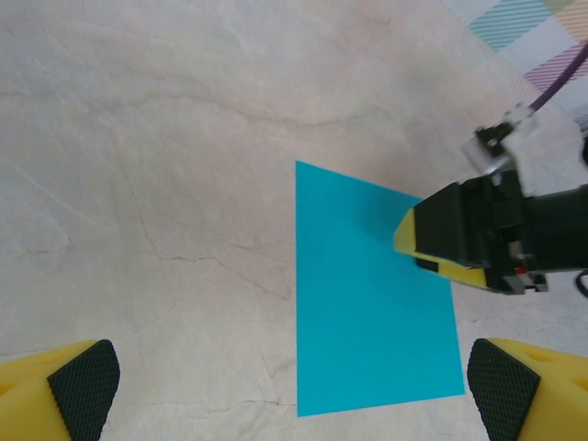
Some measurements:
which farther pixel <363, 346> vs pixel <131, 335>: Pixel <363, 346>
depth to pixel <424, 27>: 0.486 m
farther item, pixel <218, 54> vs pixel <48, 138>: Pixel <218, 54>
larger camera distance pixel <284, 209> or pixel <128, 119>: Pixel <284, 209>
